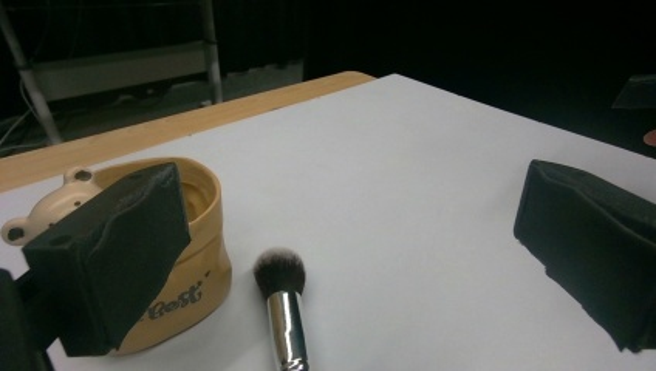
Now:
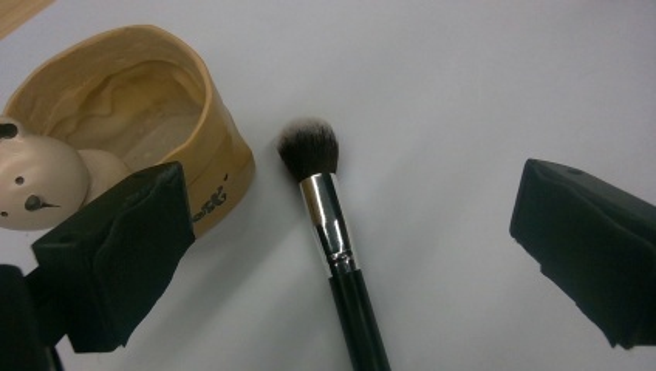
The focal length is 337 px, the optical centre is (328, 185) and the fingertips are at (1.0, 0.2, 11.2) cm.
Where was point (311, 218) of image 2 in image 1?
[273, 331]
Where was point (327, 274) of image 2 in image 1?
out of view
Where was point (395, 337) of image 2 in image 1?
out of view
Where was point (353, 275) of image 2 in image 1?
out of view
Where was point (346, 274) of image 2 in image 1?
out of view
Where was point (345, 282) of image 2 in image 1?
out of view
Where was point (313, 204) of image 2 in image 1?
[277, 316]
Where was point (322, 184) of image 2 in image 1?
[288, 301]
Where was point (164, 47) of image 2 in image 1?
[192, 172]
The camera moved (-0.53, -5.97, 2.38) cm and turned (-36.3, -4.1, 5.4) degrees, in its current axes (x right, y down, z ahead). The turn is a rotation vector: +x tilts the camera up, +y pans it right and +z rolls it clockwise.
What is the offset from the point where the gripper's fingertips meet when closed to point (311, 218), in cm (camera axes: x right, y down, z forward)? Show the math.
In image 1: (273, 331)
Lens distortion: small
With the camera's turn undone = (273, 331) rotated by (36.3, 4.1, -5.4) degrees = (304, 111)
Disparity in y = 111 - 218 = -107 px
Pixels from centre = 111 - 185 = -74 px
Depth = (focal length * move down - pixels from centre * move ahead) / disparity = (337 * (-5.97) - (-74) * 2.38) / (-107) = (-2011.89 - (-176.12)) / (-107) = -1835.77 / (-107) = 17.2 cm
Right of the camera = (x - centre x) * depth / focal length = (311 - 328) * 17.2 / 337 = -0.9 cm
Down from the camera = (y - centre y) * depth / focal length = (218 - 185) * 17.2 / 337 = 1.7 cm
Offset = (right, down, depth) - fingertips = (-0.9, 1.7, 17.2) - (1.0, 0.2, 11.2) = (-1.9, 1.5, 6.0) cm
Between the fingers? no
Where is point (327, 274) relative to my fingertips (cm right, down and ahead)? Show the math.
In image 1: out of view, so can't triangulate
Estimated depth ≈ 16.5 cm
Right of the camera = (x - centre x) * depth / focal length = (327 - 328) * 16.5 / 337 = 0.0 cm
Down from the camera = (y - centre y) * depth / focal length = (274 - 185) * 16.5 / 337 = 4.4 cm
Offset = (right, down, depth) - fingertips = (0.0, 4.4, 16.5) - (1.0, 0.2, 11.2) = (-1.0, 4.2, 5.3) cm
Between the fingers? no
